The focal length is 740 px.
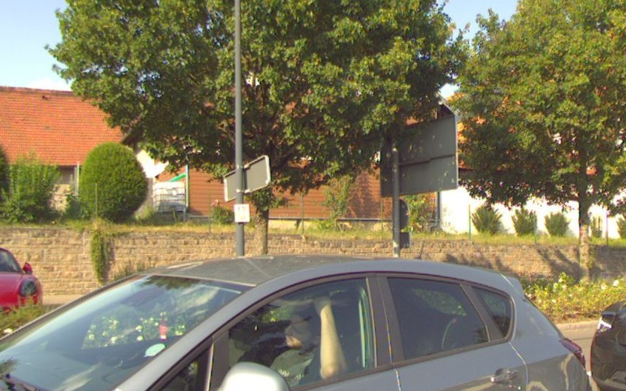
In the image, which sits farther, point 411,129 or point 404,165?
point 404,165

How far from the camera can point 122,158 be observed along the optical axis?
23.0 meters

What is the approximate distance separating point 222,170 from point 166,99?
5.17 ft

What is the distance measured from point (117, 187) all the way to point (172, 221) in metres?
2.73

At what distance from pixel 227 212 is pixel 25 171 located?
7.01 metres

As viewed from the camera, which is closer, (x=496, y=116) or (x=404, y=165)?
(x=404, y=165)

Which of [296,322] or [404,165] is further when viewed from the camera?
[404,165]

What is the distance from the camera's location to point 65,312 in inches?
141

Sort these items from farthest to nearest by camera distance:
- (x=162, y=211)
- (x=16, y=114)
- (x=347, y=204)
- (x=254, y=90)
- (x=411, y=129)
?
1. (x=16, y=114)
2. (x=347, y=204)
3. (x=162, y=211)
4. (x=254, y=90)
5. (x=411, y=129)

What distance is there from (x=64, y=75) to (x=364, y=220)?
16939mm

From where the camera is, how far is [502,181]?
19.8 metres

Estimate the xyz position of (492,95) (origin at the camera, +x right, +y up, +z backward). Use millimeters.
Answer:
(4470, 2368, -18323)

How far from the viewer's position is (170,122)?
14.0 metres

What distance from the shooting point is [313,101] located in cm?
1208

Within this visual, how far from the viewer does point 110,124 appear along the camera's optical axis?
46.8 ft

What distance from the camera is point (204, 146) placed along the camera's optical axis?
529 inches

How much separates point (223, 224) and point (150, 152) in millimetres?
10951

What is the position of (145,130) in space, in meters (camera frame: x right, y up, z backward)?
(-3.12, 1.15, -14.00)

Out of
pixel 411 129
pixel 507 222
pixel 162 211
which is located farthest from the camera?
pixel 507 222

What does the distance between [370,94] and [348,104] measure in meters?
0.40

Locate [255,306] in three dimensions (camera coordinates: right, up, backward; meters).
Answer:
(-0.22, -0.41, -2.84)

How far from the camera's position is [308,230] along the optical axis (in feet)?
84.0

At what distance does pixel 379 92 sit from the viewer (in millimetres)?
12043
